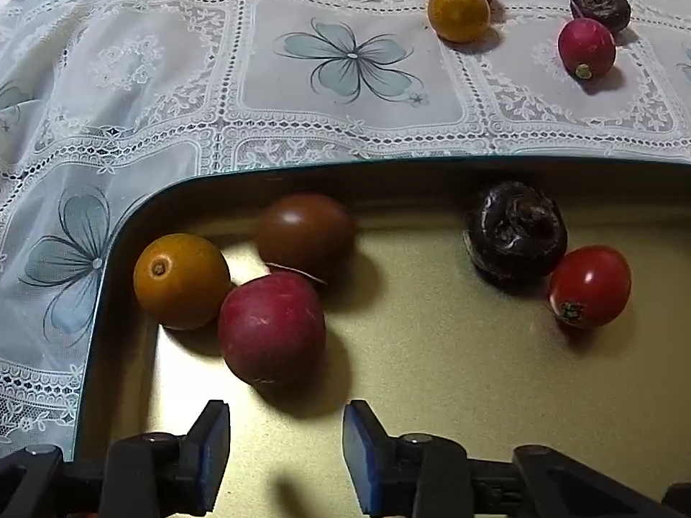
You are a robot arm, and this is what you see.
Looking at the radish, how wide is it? 4 centimetres
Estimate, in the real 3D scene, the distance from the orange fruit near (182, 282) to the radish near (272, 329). 4 centimetres
